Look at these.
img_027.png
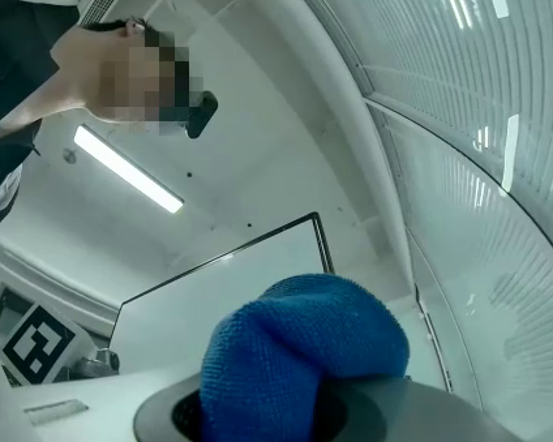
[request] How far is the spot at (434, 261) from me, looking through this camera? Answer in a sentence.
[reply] The distance from the camera to the spot at (434, 261) is 1.02 metres.
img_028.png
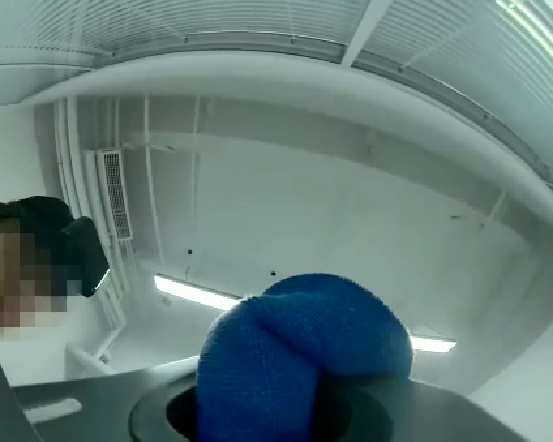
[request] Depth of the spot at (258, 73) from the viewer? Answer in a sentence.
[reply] The camera sees the spot at (258, 73) at a depth of 0.80 metres.
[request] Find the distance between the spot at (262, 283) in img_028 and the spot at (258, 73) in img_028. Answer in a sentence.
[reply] The Euclidean distance from the spot at (262, 283) in img_028 to the spot at (258, 73) in img_028 measures 1.78 metres.
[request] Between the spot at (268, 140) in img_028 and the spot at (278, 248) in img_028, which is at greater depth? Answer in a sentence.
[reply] Between the spot at (268, 140) in img_028 and the spot at (278, 248) in img_028, the more distant from the lens is the spot at (278, 248) in img_028.
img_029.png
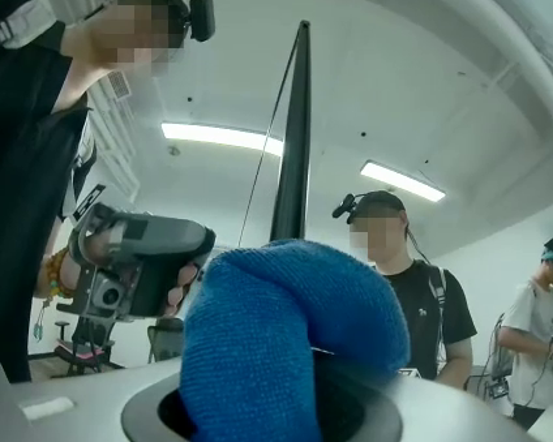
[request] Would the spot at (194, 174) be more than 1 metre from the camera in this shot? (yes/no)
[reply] Yes
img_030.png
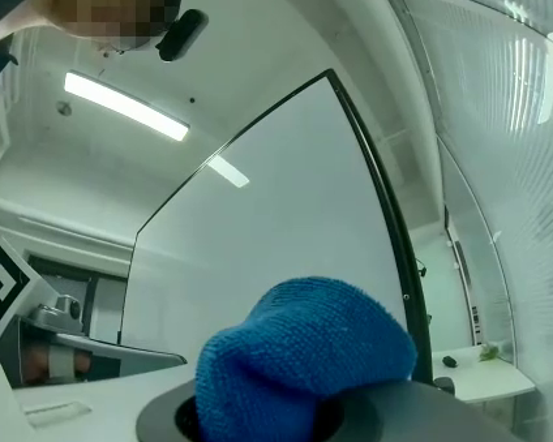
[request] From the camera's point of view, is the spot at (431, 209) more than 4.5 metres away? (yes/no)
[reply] No
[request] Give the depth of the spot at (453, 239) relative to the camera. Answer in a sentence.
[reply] The distance from the camera to the spot at (453, 239) is 1.88 metres.
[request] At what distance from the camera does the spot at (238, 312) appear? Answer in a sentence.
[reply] In this image, the depth of the spot at (238, 312) is roughly 0.30 metres.
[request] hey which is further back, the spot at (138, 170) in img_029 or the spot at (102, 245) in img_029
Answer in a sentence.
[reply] From the camera's viewpoint, the farther of the spot at (138, 170) in img_029 and the spot at (102, 245) in img_029 is the spot at (138, 170) in img_029.
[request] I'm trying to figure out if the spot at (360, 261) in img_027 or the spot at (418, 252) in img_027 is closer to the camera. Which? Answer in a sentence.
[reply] Weighing the spot at (360, 261) in img_027 against the spot at (418, 252) in img_027 for camera distance, the nearer is the spot at (418, 252) in img_027.
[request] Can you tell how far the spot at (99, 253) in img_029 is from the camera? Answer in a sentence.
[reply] The spot at (99, 253) in img_029 lies at roughly 0.13 metres from the camera.
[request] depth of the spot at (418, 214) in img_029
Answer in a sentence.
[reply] The depth of the spot at (418, 214) in img_029 is 2.77 metres.
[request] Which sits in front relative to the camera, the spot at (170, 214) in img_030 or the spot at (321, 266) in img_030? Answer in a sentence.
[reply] The spot at (170, 214) in img_030 and the spot at (321, 266) in img_030 differ in depth, and the closer of them is the spot at (321, 266) in img_030.
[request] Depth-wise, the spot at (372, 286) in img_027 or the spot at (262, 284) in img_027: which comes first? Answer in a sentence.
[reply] Between the spot at (372, 286) in img_027 and the spot at (262, 284) in img_027, the lens is nearest to the spot at (262, 284) in img_027.
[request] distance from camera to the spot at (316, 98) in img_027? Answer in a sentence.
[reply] The camera is separated from the spot at (316, 98) in img_027 by 1.68 metres.
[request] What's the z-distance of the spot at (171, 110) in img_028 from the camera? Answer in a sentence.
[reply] The range from the camera to the spot at (171, 110) in img_028 is 1.51 metres.
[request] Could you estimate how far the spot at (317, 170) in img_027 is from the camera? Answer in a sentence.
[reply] The spot at (317, 170) in img_027 appears at a camera distance of 2.14 metres.
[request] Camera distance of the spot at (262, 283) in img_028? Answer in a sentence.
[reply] The range from the camera to the spot at (262, 283) in img_028 is 1.99 metres.
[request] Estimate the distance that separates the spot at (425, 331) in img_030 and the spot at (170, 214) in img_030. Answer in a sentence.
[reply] Going straight from the spot at (425, 331) in img_030 to the spot at (170, 214) in img_030 covers 0.73 metres.
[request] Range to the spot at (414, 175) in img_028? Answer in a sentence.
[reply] The estimated depth of the spot at (414, 175) in img_028 from the camera is 1.41 metres.
